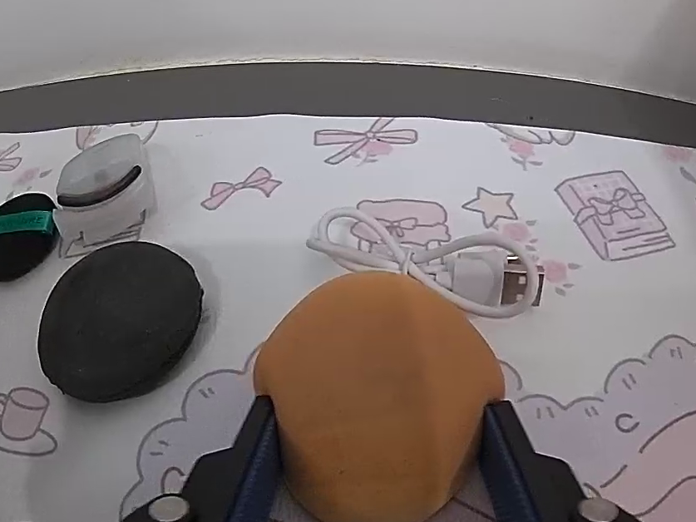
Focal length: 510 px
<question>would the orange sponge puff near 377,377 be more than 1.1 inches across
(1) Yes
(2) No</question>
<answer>1</answer>
